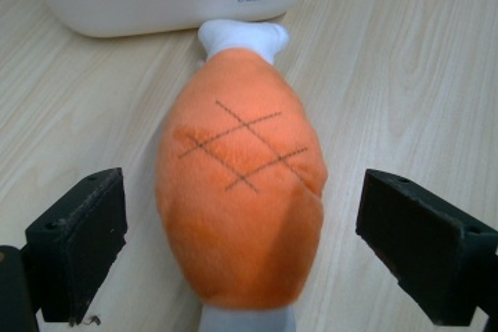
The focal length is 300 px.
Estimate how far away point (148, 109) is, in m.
0.185
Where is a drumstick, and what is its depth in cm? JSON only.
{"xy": [241, 180], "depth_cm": 12.2}
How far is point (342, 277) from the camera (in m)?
0.158
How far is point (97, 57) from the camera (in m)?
0.196
